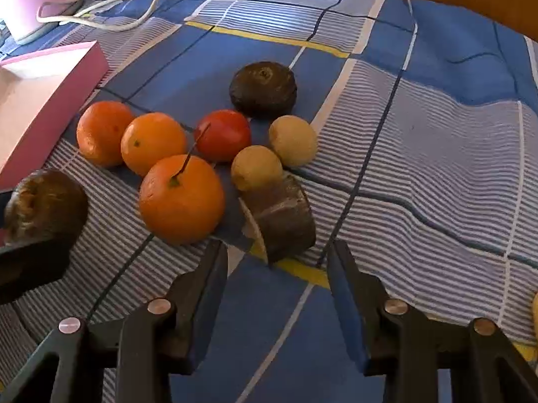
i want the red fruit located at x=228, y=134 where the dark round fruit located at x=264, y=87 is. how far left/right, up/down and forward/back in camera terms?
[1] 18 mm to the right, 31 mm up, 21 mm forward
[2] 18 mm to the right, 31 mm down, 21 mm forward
1
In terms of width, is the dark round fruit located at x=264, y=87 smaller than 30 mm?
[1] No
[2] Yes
1
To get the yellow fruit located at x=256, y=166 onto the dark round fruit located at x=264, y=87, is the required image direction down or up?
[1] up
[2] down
1
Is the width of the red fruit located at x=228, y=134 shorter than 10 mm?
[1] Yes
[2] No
2
